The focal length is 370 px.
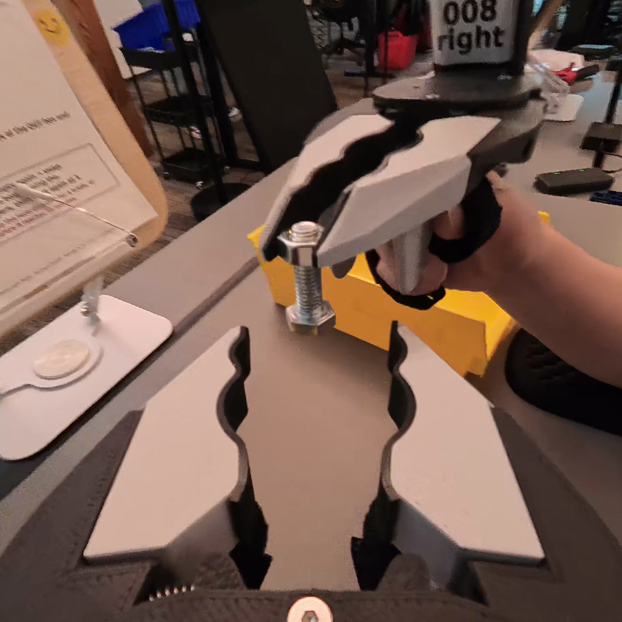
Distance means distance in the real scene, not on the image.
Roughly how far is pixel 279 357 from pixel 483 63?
326mm

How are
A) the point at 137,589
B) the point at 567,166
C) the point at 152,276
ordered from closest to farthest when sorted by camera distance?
the point at 137,589 < the point at 152,276 < the point at 567,166

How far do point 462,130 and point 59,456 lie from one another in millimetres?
434

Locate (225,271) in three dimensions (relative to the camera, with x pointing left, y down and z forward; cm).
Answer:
(13.0, -5.2, 58.8)

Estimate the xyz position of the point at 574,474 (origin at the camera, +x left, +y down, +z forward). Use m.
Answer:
(-0.235, 0.148, 0.309)

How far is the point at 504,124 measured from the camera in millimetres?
154

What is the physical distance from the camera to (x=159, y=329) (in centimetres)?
49.5

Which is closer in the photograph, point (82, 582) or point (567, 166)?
point (82, 582)

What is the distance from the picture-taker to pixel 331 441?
0.355m

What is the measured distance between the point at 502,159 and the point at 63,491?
0.543 feet

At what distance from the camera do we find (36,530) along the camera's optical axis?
62 millimetres

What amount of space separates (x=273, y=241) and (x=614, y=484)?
14.51 inches

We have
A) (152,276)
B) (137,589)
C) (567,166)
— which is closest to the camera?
(137,589)

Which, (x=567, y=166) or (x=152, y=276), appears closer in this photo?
(x=152, y=276)

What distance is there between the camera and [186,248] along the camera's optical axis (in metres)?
0.649

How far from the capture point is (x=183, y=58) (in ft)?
6.060

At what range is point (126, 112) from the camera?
9.216 feet

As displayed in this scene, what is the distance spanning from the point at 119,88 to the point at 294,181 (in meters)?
3.210

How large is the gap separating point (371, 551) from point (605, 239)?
1.894 ft

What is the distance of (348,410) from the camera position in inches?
14.97

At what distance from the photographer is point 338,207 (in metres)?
0.121

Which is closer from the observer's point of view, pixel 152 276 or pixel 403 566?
pixel 403 566

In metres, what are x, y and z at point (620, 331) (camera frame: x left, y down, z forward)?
(-0.241, 0.019, 0.285)
